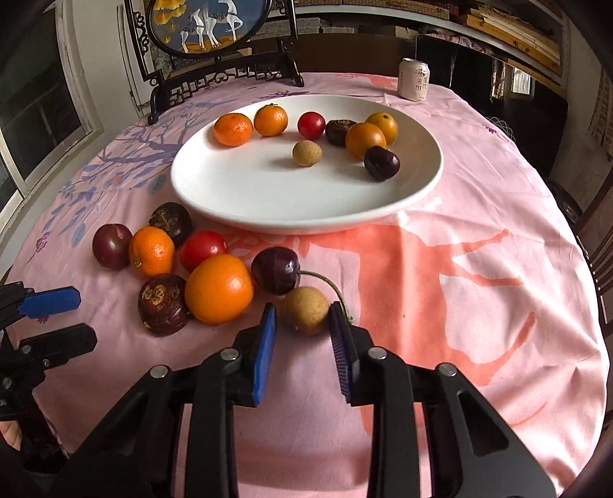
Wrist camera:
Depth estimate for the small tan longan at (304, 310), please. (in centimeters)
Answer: 11.0 cm
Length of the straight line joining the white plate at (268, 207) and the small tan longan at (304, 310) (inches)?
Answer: 3.7 in
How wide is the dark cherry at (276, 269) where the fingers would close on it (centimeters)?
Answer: 2.6 cm
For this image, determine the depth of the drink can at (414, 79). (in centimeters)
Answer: 33.3 cm
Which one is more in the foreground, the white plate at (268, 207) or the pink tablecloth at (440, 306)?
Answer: the pink tablecloth
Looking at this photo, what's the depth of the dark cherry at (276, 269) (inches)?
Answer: 4.7 in
